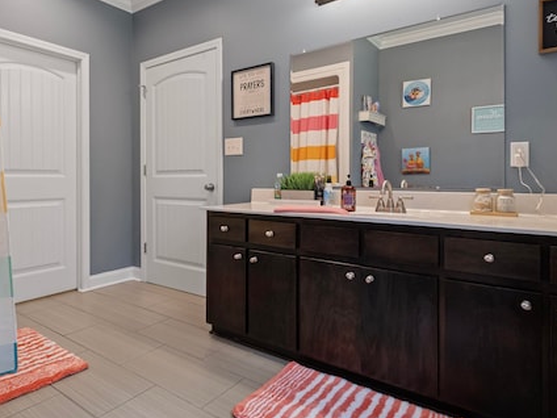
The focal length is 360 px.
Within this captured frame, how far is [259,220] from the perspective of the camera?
208 cm

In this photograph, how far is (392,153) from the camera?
2.20 meters

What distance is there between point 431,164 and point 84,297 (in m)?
2.84

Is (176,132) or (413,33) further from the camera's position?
(176,132)

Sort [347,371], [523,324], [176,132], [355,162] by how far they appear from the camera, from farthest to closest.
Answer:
[176,132] > [355,162] > [347,371] > [523,324]

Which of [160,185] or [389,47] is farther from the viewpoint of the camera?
[160,185]

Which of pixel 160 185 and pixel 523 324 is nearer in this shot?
pixel 523 324

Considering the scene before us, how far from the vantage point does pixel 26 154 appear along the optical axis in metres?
2.74

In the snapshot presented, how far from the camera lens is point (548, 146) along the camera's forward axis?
181cm

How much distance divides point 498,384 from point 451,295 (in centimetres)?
35

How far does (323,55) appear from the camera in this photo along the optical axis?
7.79 feet

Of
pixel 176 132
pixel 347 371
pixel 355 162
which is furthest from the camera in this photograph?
pixel 176 132

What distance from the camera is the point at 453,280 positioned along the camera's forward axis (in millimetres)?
1540

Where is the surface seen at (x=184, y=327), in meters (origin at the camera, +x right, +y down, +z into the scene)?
(-0.64, 0.79, 2.43)

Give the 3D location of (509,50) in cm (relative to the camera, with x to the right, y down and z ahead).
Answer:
(115, -81, 186)

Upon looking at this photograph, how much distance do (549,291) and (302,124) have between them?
163cm

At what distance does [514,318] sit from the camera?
1440 millimetres

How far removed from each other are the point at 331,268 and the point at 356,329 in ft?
0.97

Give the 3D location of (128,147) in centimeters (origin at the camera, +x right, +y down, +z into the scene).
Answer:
(-152, -62, 346)

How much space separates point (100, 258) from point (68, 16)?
218 centimetres

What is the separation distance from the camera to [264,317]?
2080mm

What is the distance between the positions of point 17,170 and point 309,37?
8.09 feet

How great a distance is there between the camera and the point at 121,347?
6.98 feet
